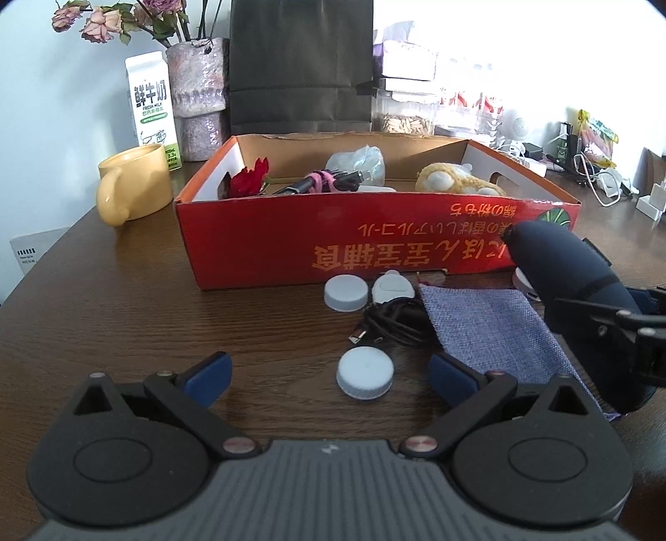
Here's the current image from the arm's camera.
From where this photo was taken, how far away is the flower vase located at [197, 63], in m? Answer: Maybe 0.412 metres.
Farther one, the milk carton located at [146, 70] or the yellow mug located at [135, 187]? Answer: The milk carton.
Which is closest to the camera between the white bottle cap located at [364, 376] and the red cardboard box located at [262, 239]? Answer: The white bottle cap, by the look of it.
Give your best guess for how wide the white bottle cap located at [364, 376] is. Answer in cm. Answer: Close to 2.9 centimetres.
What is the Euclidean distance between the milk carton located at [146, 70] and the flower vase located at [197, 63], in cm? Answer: It comes to 9.3 centimetres.
